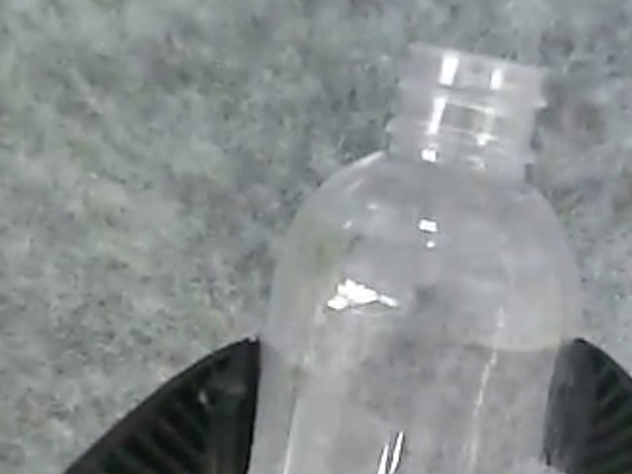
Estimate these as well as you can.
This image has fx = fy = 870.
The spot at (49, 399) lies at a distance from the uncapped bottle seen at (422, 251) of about 2.6 inches.
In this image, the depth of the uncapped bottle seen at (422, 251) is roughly 5.3 inches.
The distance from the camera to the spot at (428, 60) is 5.4 inches.
